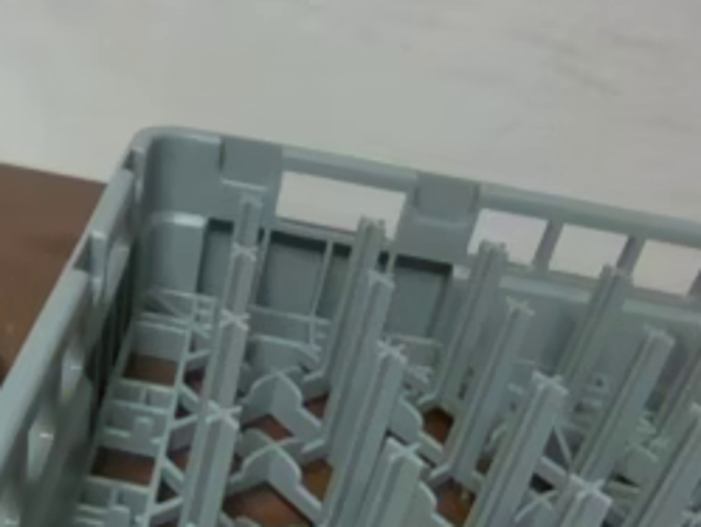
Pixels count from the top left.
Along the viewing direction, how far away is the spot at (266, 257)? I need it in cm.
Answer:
44.6
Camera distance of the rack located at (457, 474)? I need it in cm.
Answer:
39.8
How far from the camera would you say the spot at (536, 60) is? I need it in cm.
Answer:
57.7
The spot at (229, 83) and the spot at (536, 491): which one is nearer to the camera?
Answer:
spot at (536, 491)
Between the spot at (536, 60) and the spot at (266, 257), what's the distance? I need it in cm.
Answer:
22.8
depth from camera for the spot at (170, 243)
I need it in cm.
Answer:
43.8
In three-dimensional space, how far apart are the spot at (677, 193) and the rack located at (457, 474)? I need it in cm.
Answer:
29.5
